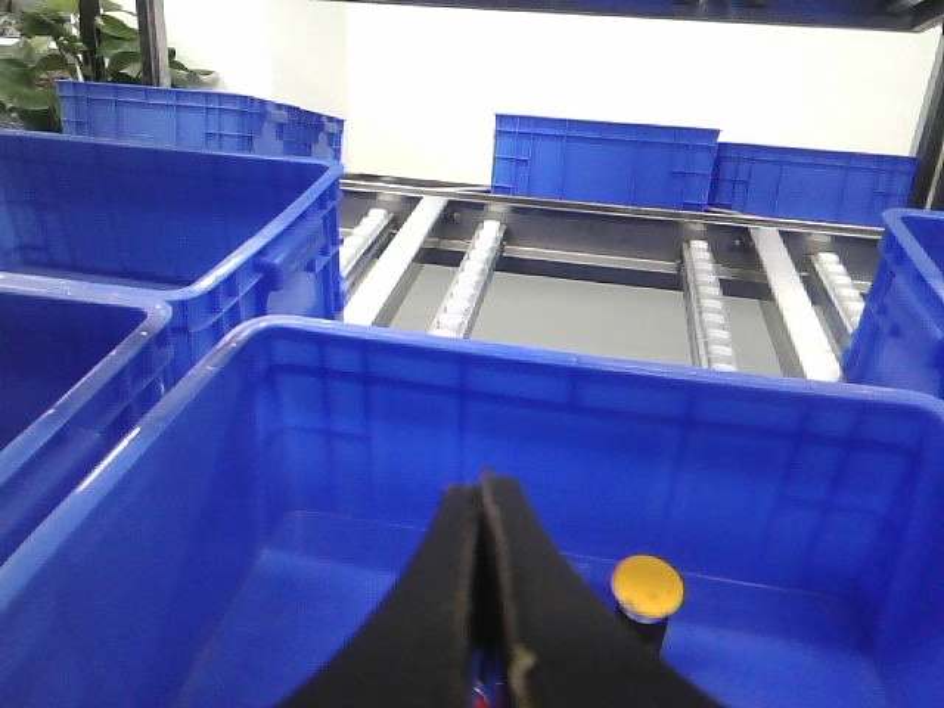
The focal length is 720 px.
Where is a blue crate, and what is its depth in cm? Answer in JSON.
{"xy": [581, 161], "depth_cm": 144.8}
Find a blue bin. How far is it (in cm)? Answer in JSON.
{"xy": [227, 236], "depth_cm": 81.7}
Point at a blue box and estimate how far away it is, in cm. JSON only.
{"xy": [195, 118], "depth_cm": 154.5}
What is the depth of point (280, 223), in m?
0.623
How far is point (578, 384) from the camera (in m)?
0.442
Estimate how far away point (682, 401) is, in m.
0.434
